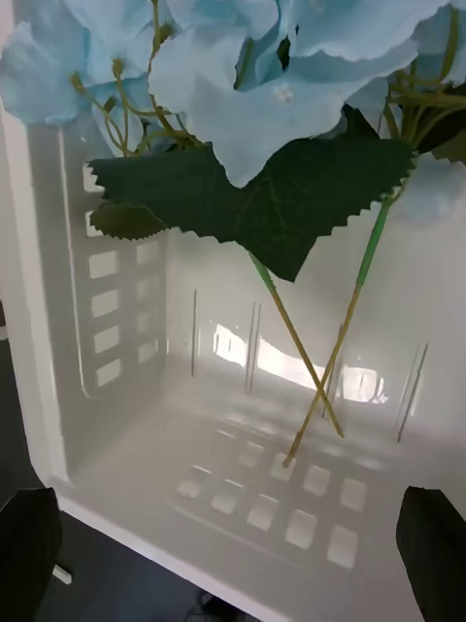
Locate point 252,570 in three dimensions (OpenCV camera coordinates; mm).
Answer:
(12, 146, 212)

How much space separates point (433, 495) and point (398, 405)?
16.2 cm

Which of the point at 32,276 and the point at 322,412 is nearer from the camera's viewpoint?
the point at 32,276

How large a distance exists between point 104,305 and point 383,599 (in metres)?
0.229

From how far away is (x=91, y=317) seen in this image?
0.234 m

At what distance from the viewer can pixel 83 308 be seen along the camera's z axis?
0.746 ft

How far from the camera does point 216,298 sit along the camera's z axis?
276 mm

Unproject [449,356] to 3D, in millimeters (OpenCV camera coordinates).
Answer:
(128, 26, 222)

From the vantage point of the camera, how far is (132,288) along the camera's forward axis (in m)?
0.259

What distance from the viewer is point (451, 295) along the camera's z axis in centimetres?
21.2

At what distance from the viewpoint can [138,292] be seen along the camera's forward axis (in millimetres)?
265

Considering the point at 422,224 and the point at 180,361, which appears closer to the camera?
the point at 422,224

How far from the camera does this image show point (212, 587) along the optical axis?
207 millimetres

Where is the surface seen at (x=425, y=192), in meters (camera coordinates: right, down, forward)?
(0.100, -0.061, 0.195)

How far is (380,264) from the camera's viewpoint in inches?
8.76

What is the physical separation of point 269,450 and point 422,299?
0.501ft

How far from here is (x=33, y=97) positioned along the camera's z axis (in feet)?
0.516

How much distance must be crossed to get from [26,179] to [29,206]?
0.013 metres

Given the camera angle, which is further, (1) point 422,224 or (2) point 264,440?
(2) point 264,440

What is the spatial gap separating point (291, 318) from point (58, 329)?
145 millimetres

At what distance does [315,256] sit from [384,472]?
0.157m
